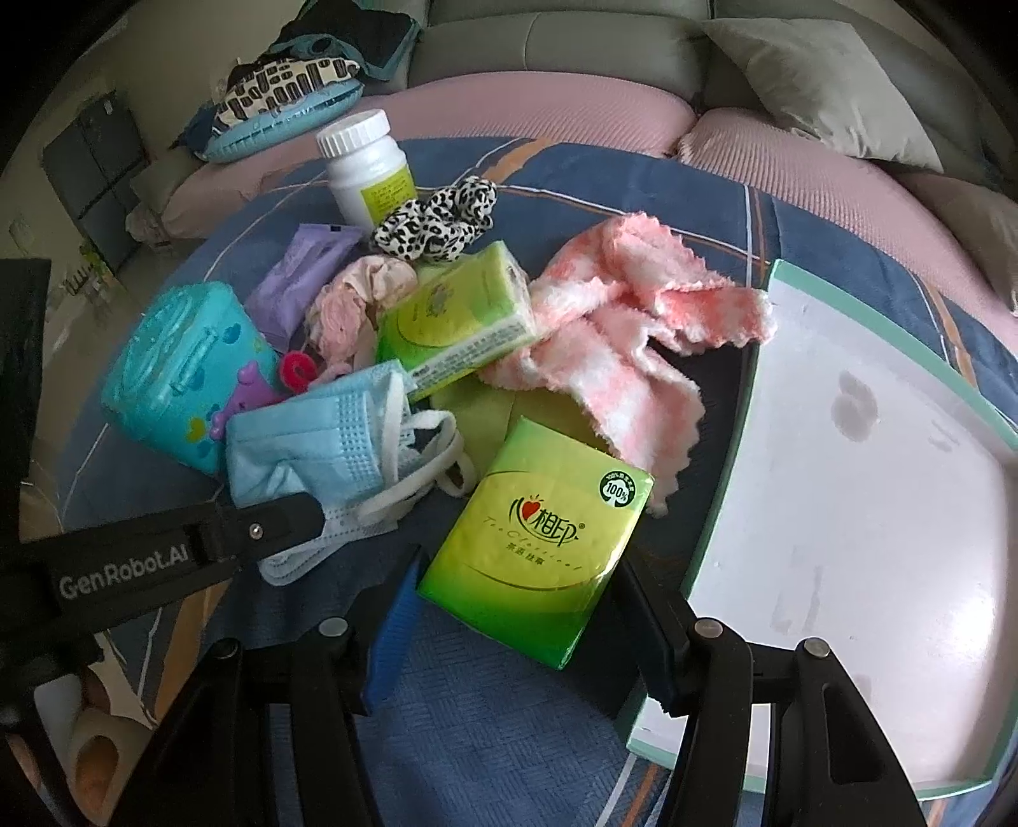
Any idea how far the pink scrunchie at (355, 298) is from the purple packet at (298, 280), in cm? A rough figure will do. Around 9 cm.
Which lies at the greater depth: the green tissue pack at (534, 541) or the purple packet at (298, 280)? Farther: the purple packet
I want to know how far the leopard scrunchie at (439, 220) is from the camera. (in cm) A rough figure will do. Depth: 18 cm.
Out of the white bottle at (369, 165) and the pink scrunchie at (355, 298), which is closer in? Should be the pink scrunchie.
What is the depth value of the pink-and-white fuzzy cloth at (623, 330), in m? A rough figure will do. 0.14 m from the camera.
